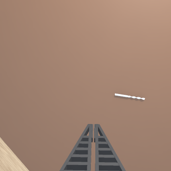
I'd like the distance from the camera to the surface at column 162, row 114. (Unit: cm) 36.3 centimeters
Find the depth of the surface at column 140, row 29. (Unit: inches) 14.0 inches
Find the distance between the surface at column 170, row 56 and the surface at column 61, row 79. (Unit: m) 0.242 meters
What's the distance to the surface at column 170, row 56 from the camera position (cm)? 35.0 centimeters
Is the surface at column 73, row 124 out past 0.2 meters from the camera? Yep
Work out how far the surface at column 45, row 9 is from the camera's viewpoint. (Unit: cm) 39.0 centimeters
